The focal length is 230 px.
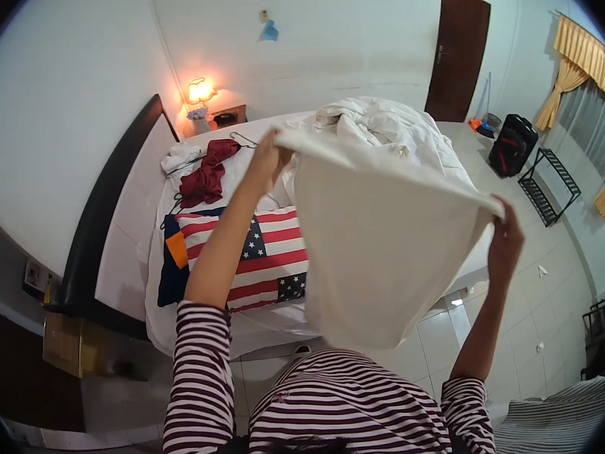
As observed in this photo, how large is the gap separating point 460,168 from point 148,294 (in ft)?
5.756

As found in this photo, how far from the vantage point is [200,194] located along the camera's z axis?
47.22 inches

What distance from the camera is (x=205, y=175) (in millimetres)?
1232

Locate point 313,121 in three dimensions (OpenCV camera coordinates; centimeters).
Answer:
(7.4, -73.0, 148.9)

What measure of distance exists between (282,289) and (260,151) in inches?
20.17

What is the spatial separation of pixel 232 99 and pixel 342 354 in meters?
2.447

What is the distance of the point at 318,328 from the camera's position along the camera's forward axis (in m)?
0.741

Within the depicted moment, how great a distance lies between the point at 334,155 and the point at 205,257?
0.265 metres

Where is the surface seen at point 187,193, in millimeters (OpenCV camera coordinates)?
(-665, -194, 1217)

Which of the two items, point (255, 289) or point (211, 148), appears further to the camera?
point (211, 148)

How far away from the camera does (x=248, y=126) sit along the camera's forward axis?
164.5cm

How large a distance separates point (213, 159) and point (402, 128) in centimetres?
114.0

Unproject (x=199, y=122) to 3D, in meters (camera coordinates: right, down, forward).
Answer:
(-0.936, -0.956, 1.815)

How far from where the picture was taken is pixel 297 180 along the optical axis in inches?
21.13

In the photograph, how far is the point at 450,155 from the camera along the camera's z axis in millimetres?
1111

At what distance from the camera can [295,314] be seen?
85.2 centimetres

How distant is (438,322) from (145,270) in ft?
5.762

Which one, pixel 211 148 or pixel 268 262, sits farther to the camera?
pixel 211 148

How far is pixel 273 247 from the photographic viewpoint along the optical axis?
2.455 ft

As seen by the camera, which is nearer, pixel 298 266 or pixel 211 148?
pixel 298 266

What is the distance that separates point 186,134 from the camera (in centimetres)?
187.4
